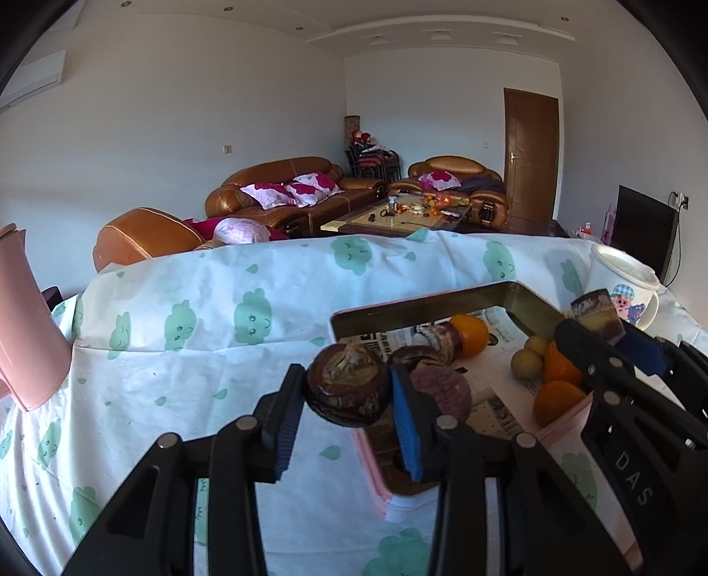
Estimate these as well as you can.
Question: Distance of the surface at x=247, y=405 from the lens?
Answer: roughly 19.2 cm

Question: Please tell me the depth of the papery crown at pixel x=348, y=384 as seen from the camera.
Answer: roughly 10.2 cm

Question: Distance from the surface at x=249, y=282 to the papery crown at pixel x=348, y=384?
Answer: roughly 21.4 cm

